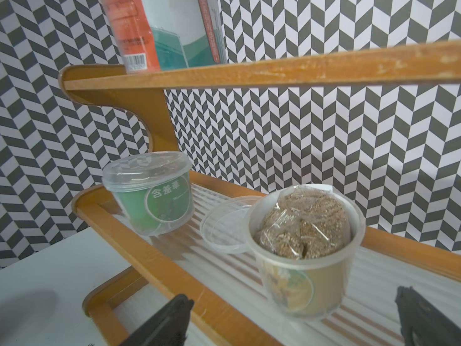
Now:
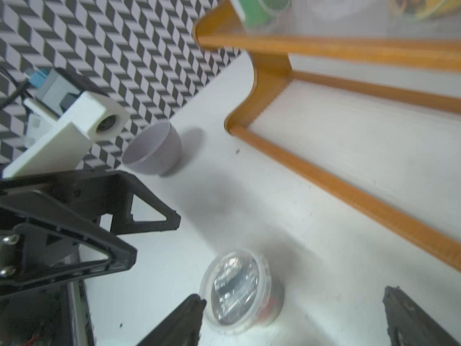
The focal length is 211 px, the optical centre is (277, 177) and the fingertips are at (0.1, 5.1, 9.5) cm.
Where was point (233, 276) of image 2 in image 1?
out of view
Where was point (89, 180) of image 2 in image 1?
out of view
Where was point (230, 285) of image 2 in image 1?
out of view
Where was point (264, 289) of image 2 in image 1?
out of view
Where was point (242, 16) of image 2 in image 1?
[125, 213]
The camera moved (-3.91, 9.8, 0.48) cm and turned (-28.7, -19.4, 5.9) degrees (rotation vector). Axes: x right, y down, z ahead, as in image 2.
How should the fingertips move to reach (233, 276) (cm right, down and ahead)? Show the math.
Match in image 1: out of view, so can't triangulate
Depth by eye: about 19.2 cm
Right of the camera: about -4.0 cm
Down from the camera: about 8.4 cm
From the fingertips = (right, down, depth) - fingertips = (-4.0, 8.4, 19.2) - (0.1, 5.1, 9.5) = (-4.1, 3.3, 9.7) cm
Would closing now pinch that exact spot? no
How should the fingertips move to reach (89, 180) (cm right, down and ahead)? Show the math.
Match in image 1: out of view, so can't triangulate
Depth by eye: about 20.4 cm
Right of the camera = (x - centre x) * depth / focal length = (89 - 277) * 20.4 / 211 = -18.2 cm
Down from the camera = (y - centre y) * depth / focal length = (180 - 177) * 20.4 / 211 = 0.3 cm
From the fingertips = (right, down, depth) - fingertips = (-18.2, 0.3, 20.4) - (0.1, 5.1, 9.5) = (-18.3, -4.8, 10.9) cm
Would closing now pinch that exact spot? no
